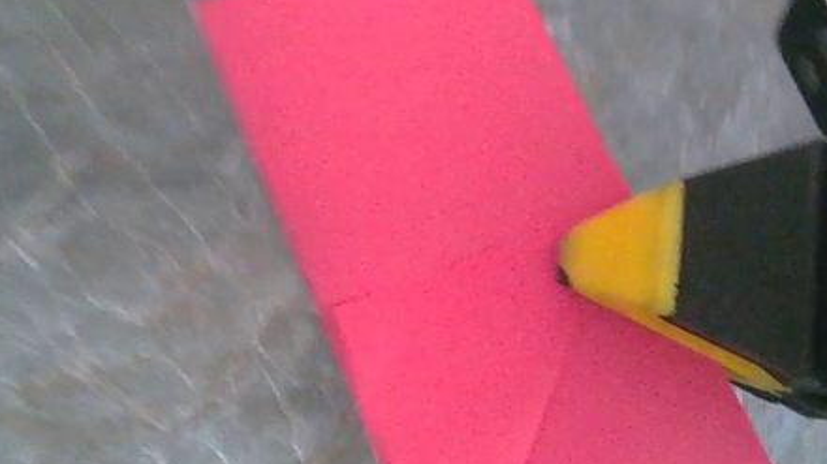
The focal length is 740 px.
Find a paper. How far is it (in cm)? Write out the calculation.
Pixel: (425, 141)
Opposite edges: (328, 327), (624, 197)
Size in pixels = sqrt((624 - 328)^2 + (327 - 197)^2) = 323 px
True size ≈ 9.3 cm
Distance = focal length * true size / size in pixels = 740 * 9.3 / 323 = 21.3 cm
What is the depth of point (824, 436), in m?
0.352
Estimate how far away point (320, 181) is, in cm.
21.0
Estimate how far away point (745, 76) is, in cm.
41.5
